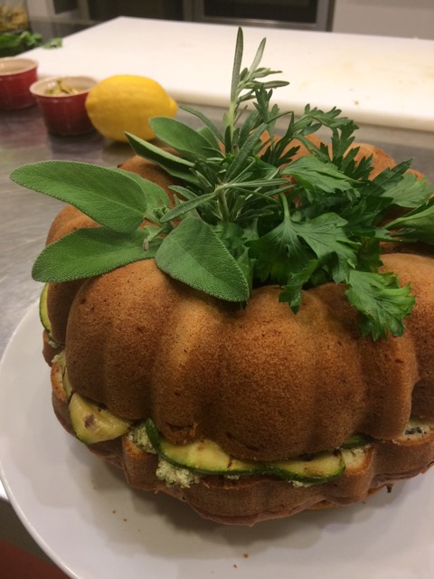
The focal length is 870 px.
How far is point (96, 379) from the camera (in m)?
0.462
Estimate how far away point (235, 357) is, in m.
0.438
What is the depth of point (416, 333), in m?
0.449
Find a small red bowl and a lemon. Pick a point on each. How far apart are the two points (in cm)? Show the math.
Small red bowl: at (64, 105), depth ≈ 85.9 cm
Lemon: at (127, 106), depth ≈ 79.4 cm
Offset in the image plane ≈ 7.1 cm
Depth offset = 85.9 − 79.4 = 6.5 cm
Total distance = √(offset in the image plane² + depth offset²) = √(7.1² + 6.5²) = 9.6 cm
